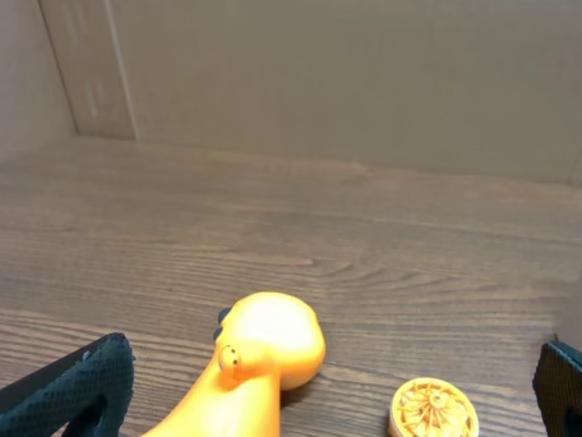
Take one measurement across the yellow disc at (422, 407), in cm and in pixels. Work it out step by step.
Real size ≈ 5.0 cm
Endpoints: (391, 407), (472, 407)
Apparent size = 472 - 391 = 81 px
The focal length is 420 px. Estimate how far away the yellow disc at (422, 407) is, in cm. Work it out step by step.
Distance from the camera = focal length × real size / apparent size = 420 × 5.0 / 81 = 25.9 cm
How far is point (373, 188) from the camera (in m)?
0.55
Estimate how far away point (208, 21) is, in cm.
55.3
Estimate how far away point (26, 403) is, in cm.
6.4
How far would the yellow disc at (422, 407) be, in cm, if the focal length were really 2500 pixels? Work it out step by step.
Distance from the camera = focal length × real size / apparent size = 2500 × 5.0 / 81 = 154.3 cm
